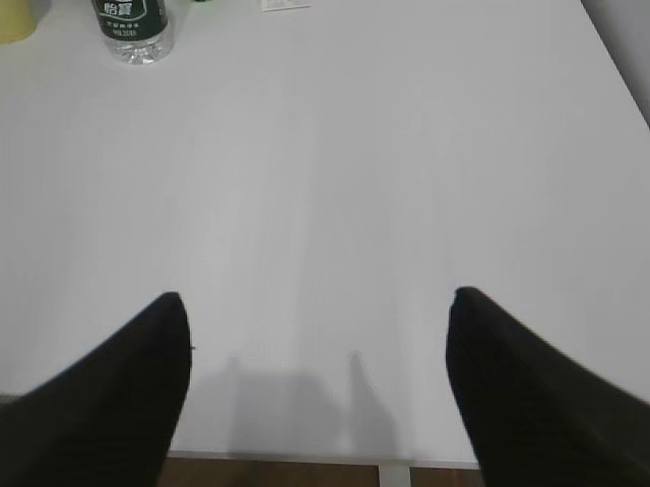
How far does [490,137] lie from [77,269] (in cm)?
31.1

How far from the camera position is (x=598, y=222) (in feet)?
1.135

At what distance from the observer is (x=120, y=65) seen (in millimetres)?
436

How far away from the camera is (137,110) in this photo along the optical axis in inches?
15.91

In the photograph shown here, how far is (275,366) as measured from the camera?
0.937 feet

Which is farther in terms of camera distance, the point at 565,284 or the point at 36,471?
the point at 565,284

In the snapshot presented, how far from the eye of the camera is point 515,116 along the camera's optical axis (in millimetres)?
405

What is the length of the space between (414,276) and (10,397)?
0.242 metres

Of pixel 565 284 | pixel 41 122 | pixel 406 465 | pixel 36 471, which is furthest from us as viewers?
pixel 41 122

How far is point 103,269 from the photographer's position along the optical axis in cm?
32.0

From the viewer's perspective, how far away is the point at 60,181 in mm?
361

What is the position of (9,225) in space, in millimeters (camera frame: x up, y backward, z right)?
(0, -338, -214)

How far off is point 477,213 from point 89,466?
31.3cm

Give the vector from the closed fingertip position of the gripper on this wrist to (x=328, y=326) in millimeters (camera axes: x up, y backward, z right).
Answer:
(-36, -179, 2)

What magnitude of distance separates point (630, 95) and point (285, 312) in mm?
343

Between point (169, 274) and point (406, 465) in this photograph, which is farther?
point (169, 274)

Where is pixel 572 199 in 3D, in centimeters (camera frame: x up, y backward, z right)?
(1.8, -35.8, 17.5)

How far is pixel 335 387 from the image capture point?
0.280 m

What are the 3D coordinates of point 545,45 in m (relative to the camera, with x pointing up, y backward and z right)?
(0.165, -0.459, 0.200)

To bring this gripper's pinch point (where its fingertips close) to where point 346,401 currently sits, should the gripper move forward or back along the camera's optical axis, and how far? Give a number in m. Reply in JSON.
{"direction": "forward", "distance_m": 0.154}

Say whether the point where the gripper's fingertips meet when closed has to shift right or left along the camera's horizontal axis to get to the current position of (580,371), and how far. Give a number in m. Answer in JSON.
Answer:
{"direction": "right", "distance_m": 0.043}

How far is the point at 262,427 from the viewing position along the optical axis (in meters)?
0.267

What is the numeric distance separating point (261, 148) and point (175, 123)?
7.5cm

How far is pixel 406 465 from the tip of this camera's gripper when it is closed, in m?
0.173

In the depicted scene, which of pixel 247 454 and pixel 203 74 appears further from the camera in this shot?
pixel 203 74

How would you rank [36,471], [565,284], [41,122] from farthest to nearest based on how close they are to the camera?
[41,122]
[565,284]
[36,471]

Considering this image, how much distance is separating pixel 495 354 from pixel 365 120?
0.326 m
